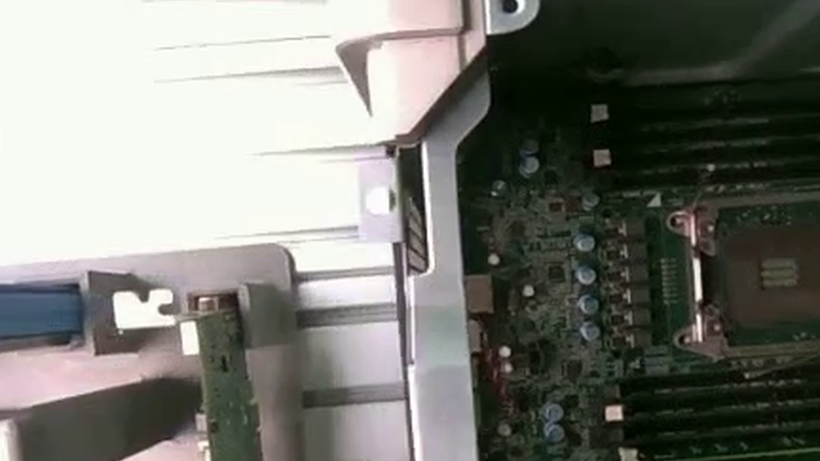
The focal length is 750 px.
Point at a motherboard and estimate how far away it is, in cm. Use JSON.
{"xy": [773, 317], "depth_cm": 35.4}
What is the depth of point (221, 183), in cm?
36.8
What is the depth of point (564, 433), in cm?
34.9
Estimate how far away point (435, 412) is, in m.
0.203
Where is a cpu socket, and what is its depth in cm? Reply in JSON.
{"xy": [773, 260], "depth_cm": 35.4}
